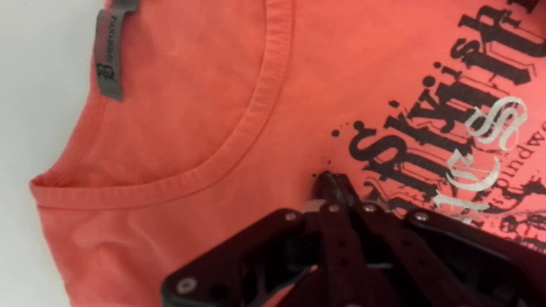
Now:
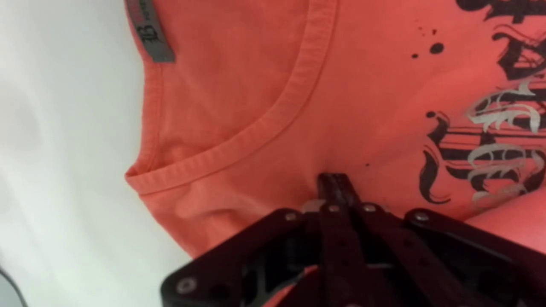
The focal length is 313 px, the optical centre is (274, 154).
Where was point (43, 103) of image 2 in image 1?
out of view
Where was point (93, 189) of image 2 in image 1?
out of view
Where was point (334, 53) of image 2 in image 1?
[177, 203]
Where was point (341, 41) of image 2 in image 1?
[183, 196]
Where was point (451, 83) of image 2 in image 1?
hidden
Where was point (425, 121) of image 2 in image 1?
hidden
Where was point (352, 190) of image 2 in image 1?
on the gripper
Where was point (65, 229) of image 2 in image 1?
out of view
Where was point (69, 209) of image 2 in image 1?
out of view
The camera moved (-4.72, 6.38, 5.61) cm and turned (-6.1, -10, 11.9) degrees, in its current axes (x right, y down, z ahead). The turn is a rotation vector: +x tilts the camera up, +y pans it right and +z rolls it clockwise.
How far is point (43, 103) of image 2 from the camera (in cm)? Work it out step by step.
Same point in image 1: out of view, so can't triangulate
Depth by eye ≈ 20.0 cm
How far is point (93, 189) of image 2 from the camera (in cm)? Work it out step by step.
Same point in image 1: out of view, so can't triangulate
Depth by eye ≈ 22.4 cm
